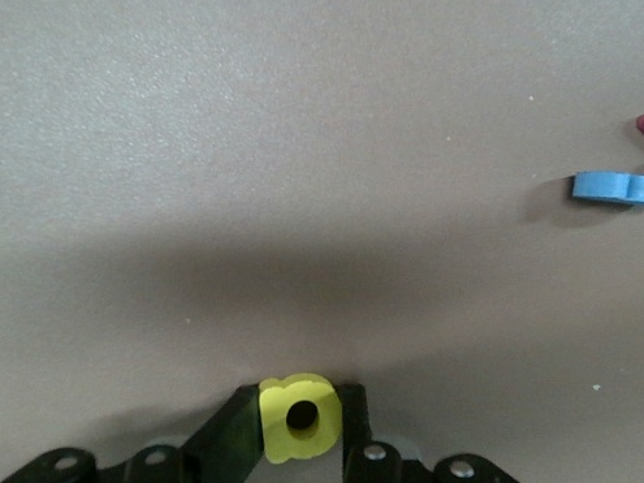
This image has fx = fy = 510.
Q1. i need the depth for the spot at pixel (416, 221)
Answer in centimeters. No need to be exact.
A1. 16 cm

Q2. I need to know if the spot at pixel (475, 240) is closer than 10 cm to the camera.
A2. No

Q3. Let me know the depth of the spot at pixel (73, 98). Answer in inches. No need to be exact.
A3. 5 in

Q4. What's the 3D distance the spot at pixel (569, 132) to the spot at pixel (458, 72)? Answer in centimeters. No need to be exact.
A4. 4 cm

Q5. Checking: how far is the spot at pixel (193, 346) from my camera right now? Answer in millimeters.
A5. 152 mm

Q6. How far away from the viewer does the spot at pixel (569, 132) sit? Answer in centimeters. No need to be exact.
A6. 17 cm

